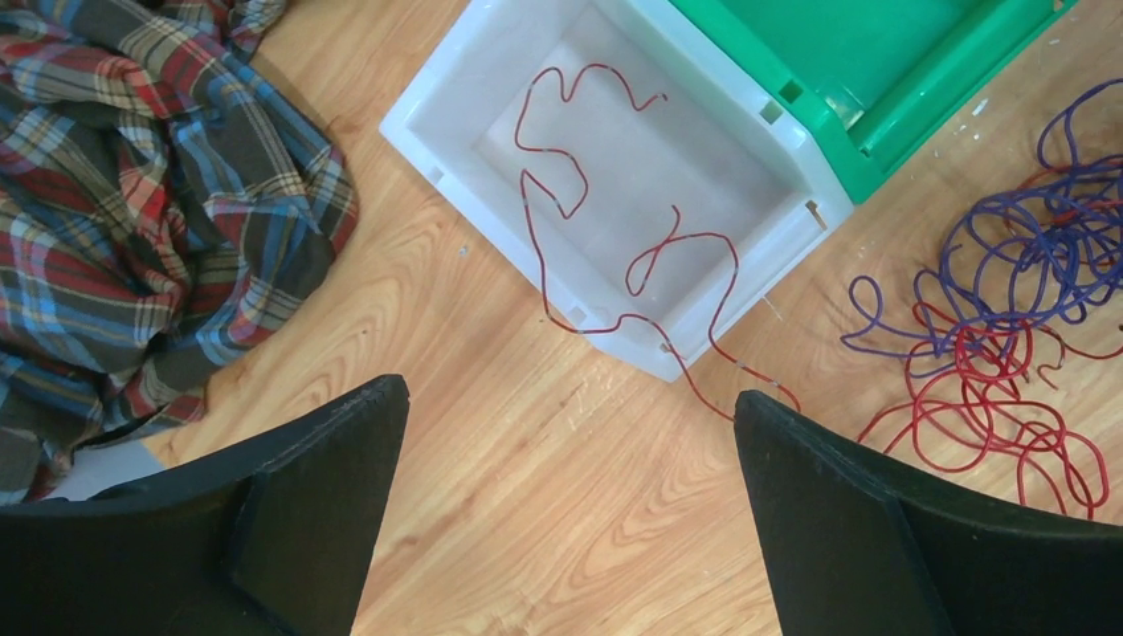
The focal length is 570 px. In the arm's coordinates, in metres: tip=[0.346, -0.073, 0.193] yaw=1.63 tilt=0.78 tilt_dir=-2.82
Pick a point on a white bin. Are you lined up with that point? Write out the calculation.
White bin: at (623, 179)
Going straight down, the gripper lands at: (639, 331)
Error right in the picture ≈ -0.020 m
Error up in the picture ≈ 0.076 m
Picture right, in the arm's axes = (cos(yaw), sin(yaw)) = (cos(1.63), sin(1.63)) = (-0.059, 0.998)
Picture up, in the arm's axes = (-sin(yaw), cos(yaw)) = (-0.998, -0.059)
Move = error right × picture right + error up × picture up = -0.020 × (-0.059, 0.998) + 0.076 × (-0.998, -0.059) = (-0.075, -0.024) m
New position = tip + move = (0.346, -0.073) + (-0.075, -0.024) = (0.271, -0.097) m
Distance to move = √((-0.075)² + (-0.024)²) = 0.079 m
Lined up (within 0.02 m)? 0.079 ≥ 0.02, so no
